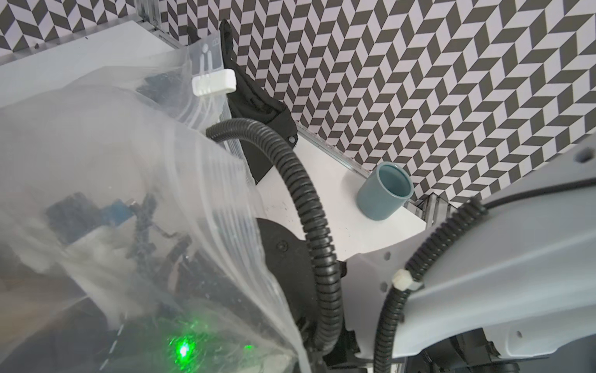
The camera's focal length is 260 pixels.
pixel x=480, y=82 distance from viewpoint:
440mm.
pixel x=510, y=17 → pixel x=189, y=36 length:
553mm.
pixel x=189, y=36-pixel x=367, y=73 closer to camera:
Pixel x=367, y=73.
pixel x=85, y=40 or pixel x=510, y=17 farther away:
Pixel x=85, y=40.
